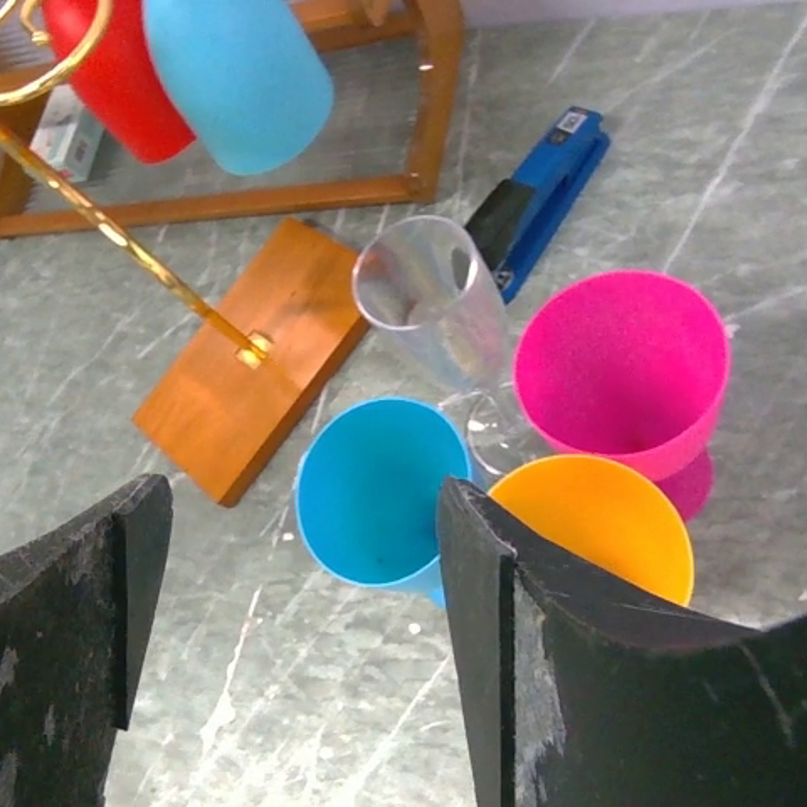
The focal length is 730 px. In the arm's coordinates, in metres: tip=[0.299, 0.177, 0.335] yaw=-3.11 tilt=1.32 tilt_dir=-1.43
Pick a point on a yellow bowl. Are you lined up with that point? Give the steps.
Yellow bowl: at (582, 500)
Where the gripper would land if lowered vertically: (554, 643)
Gap right in the image ≈ 0.038 m
Gap up in the image ≈ 0.043 m
Image right, in the arm's axes = (cos(yaw), sin(yaw)) = (cos(-3.11), sin(-3.11)) = (-1.000, -0.032)
Image up, in the arm's axes = (-sin(yaw), cos(yaw)) = (0.032, -1.000)
Move = gap right × image right + gap up × image up = 0.038 × (-1.000, -0.032) + 0.043 × (0.032, -1.000) = (-0.037, -0.044) m
New position = tip + move = (0.299, 0.177) + (-0.037, -0.044) = (0.262, 0.133) m
Distance to move = √((-0.037)² + (-0.044)²) = 0.057 m
Lined up (within 0.02 m)? 0.057 ≥ 0.02, so no
